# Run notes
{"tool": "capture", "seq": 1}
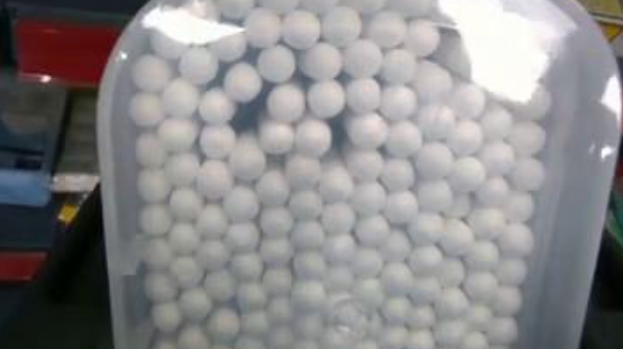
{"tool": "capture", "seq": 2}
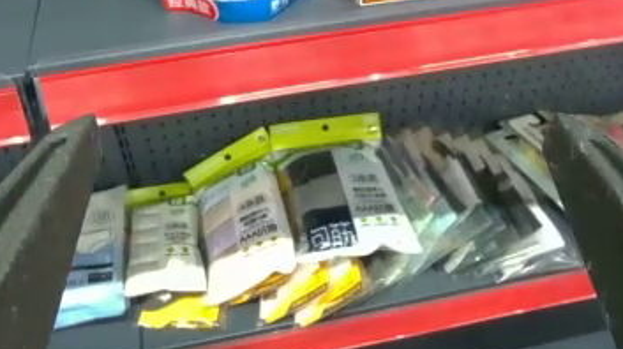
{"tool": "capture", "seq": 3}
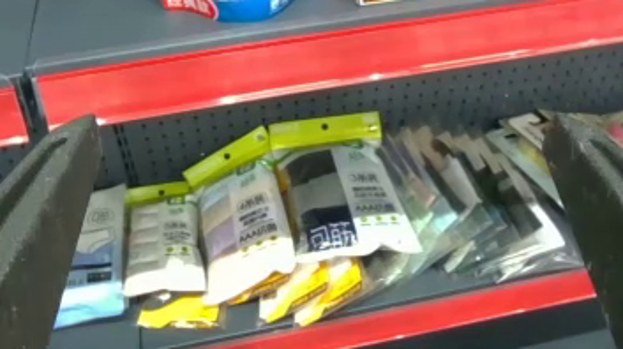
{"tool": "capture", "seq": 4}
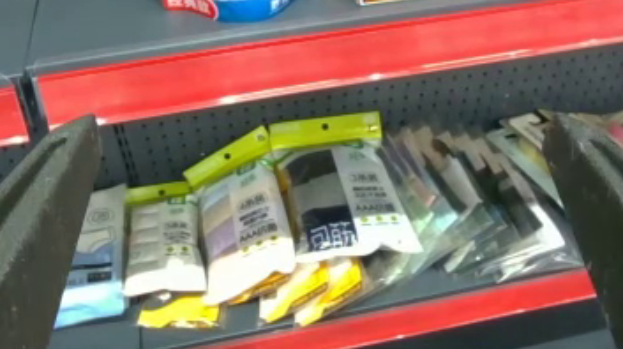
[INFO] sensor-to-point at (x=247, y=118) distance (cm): 82
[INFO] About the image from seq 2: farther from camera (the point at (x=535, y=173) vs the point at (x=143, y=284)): point at (x=535, y=173)
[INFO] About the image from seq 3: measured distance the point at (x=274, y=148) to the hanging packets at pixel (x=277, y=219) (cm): 12
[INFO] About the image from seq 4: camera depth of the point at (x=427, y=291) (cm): 72
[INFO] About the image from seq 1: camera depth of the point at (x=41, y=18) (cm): 34
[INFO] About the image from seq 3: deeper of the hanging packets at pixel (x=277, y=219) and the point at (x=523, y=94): point at (x=523, y=94)
